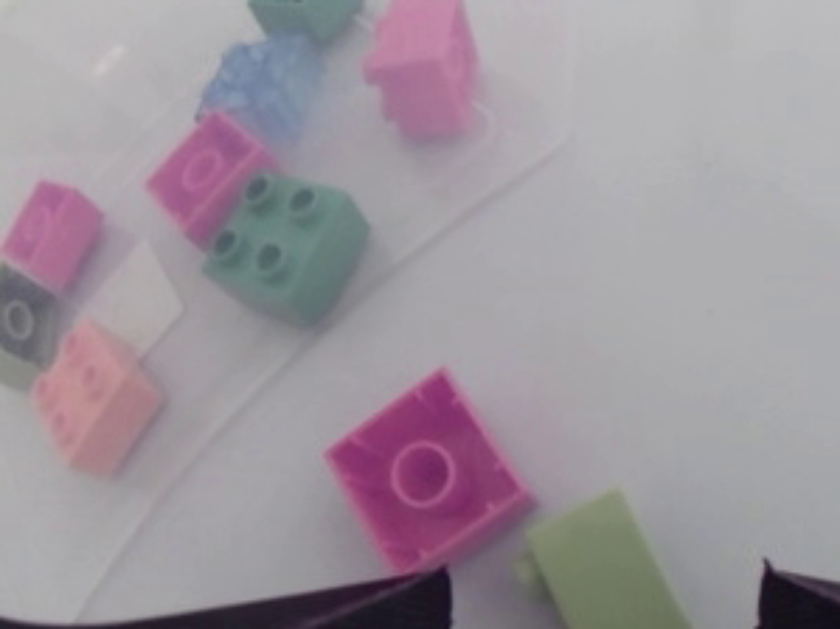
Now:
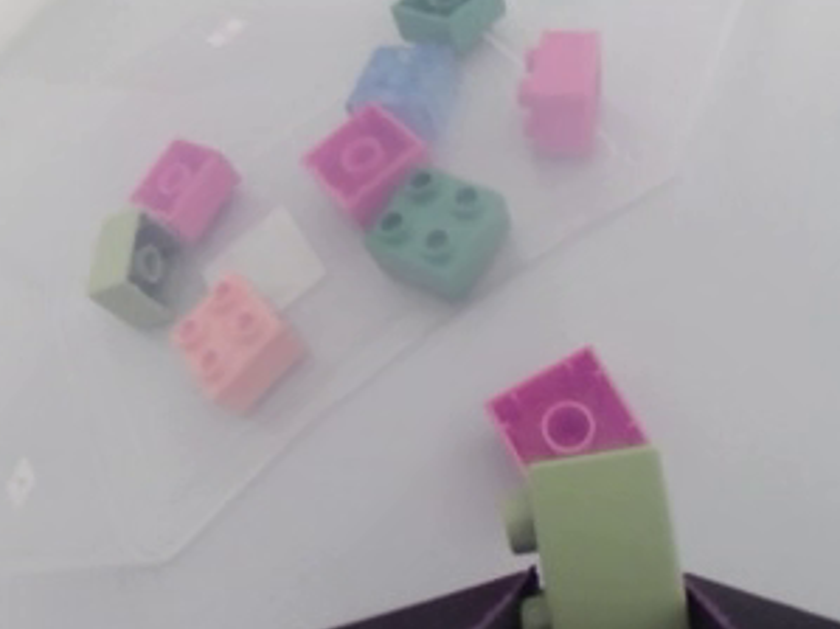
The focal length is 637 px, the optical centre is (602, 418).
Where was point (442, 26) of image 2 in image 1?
[296, 12]
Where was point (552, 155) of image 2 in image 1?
[421, 138]
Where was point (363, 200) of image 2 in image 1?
[198, 222]
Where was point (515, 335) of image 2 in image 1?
[379, 358]
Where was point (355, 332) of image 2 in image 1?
[212, 372]
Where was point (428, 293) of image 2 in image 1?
[281, 318]
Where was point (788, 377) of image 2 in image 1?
[717, 377]
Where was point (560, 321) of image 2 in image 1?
[430, 335]
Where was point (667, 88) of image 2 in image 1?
[557, 44]
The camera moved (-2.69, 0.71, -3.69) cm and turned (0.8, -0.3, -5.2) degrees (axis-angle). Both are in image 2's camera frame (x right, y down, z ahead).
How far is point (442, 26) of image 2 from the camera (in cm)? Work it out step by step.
Same point in image 1: (296, 12)
Lens distortion: too large to triangulate
Depth ≈ 19.7 cm
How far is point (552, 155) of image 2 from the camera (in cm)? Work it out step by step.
Same point in image 1: (421, 138)
Lens distortion: too large to triangulate
Depth ≈ 20.6 cm
